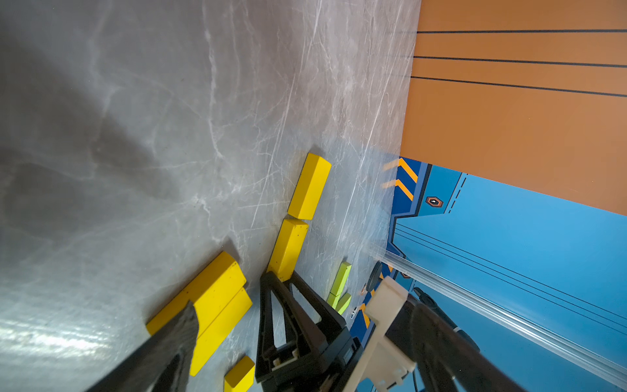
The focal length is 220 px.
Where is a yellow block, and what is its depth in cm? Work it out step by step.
Pixel: (314, 174)
Edge pixels: (298, 218), (320, 157)
Apparent size = √((320 - 298)² + (218 - 157)²) = 65 px
Physical size ≈ 6.0 cm
Distance from the camera = focal length × physical size / apparent size = 220 × 6.0 / 65 = 20.3 cm
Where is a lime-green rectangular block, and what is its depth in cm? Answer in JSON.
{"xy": [345, 267], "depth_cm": 43.5}
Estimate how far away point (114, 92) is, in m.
0.087
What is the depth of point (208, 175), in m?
0.133
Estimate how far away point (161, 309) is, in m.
0.136
